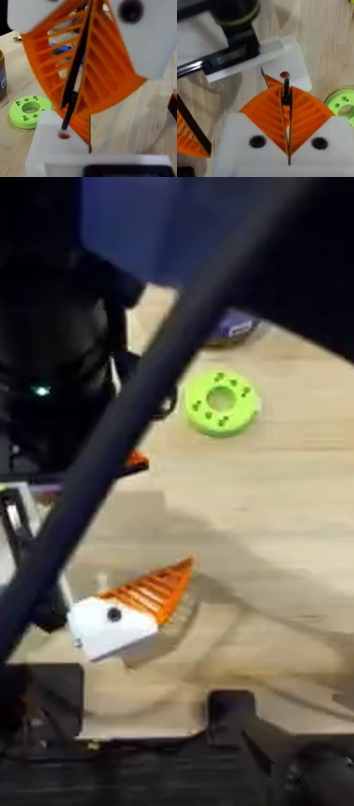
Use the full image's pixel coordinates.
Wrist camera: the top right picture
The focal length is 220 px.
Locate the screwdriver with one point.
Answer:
(286,115)

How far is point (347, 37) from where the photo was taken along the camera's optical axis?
15.21 inches

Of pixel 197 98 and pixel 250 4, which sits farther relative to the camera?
pixel 197 98

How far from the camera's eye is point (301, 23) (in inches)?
14.57

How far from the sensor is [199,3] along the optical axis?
6.5 cm

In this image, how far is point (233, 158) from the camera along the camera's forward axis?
0.450 ft

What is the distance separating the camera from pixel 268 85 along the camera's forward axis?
8.90 inches

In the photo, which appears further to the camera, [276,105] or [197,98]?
[197,98]

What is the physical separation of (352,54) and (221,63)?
293mm

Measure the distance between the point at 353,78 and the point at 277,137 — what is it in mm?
320

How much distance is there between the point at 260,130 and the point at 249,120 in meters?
0.01

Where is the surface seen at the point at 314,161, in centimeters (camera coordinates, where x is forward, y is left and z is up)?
(12.1, -2.7, -4.0)

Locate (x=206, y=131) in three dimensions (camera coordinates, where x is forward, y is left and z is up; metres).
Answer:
(0.457, 0.115, -0.084)

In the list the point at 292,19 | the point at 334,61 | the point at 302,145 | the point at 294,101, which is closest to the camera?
the point at 302,145

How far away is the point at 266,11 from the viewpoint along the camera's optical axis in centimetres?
35.7

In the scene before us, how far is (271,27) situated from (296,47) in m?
0.18

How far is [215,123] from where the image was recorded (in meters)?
0.45

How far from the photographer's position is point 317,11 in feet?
1.19
